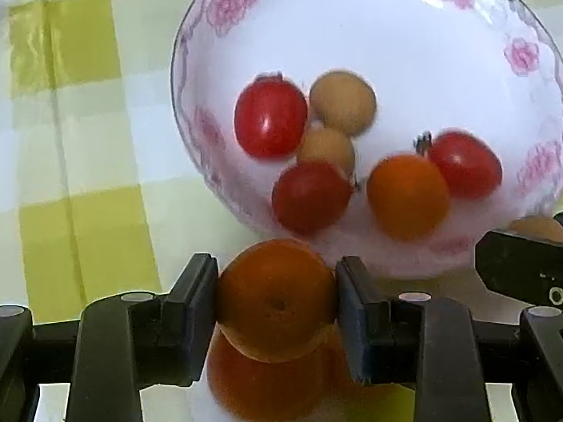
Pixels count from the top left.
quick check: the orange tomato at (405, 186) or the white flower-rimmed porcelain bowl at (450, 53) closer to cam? The orange tomato.
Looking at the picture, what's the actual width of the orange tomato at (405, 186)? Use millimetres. 30 millimetres.
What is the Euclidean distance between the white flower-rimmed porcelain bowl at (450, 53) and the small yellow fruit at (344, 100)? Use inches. 3.1 inches.
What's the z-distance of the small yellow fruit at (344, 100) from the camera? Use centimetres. 24.8 centimetres.
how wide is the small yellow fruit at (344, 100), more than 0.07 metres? Nope.
